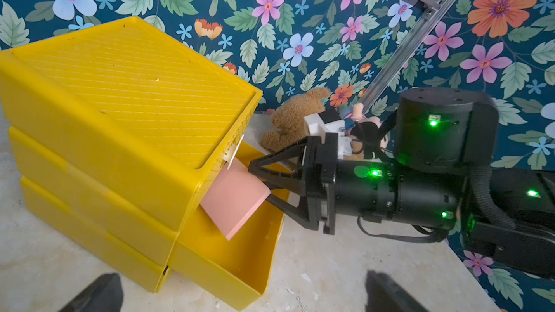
[INFO] the pink sticky note at 234,201 left or right of hand: Left
[INFO] finger-to-drawer at 230,279 gap: 186mm
[INFO] the pink sticky note at 234,201 approach depth from the jaw tips: 162mm
